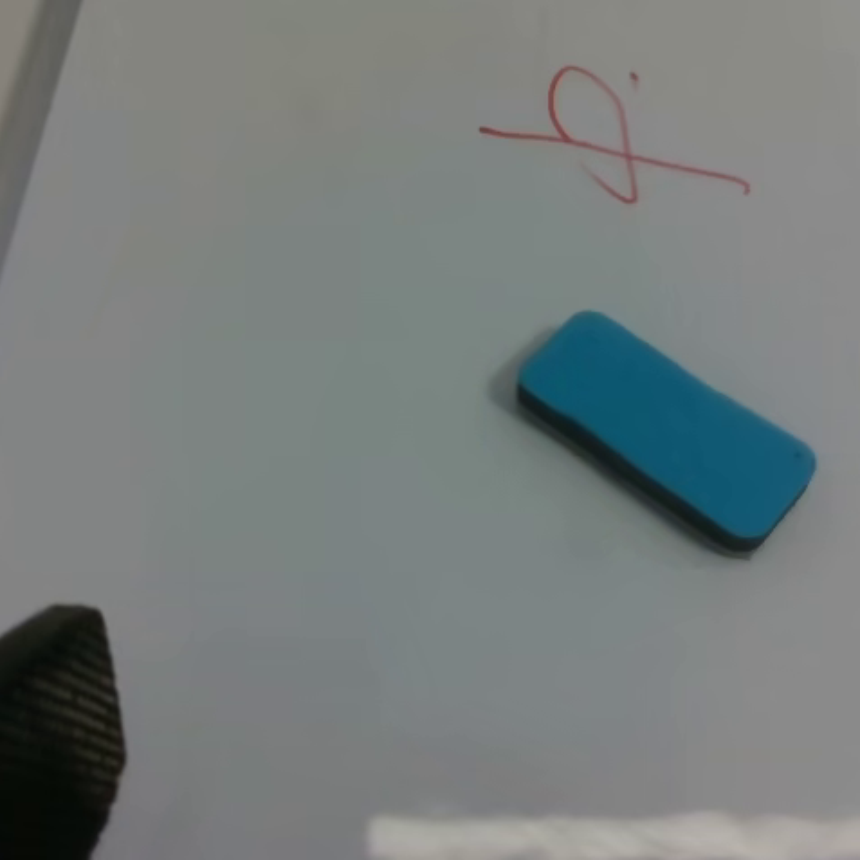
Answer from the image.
Question: Measured side to side, is the eraser near (695,449) larger than 0.1 meters? Yes or no?
Answer: no

Question: Estimate the camera's range to the eraser near (695,449).
Answer: 0.397 meters

Question: Looking at this picture, how long is the eraser near (695,449)?
Answer: 0.107 meters

